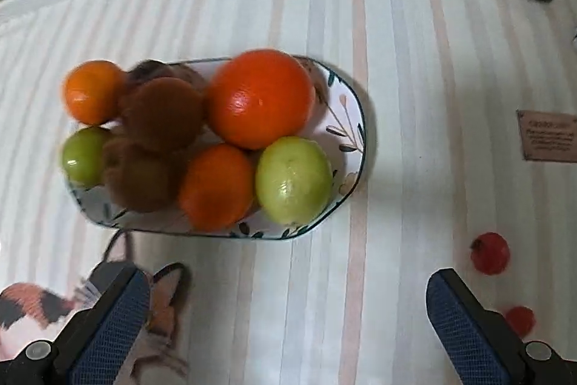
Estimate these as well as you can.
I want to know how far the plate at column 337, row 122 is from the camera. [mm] 303 millimeters from the camera.
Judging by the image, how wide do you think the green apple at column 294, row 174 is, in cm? Best guess: 5.1 centimeters.
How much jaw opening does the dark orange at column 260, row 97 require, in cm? Around 7.9 centimeters, I'd say.
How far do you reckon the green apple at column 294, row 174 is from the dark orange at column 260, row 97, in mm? About 57 millimeters, straight-line.
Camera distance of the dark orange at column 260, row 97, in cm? 25.2 centimeters.
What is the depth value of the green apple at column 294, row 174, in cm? It's roughly 24.5 centimeters from the lens.
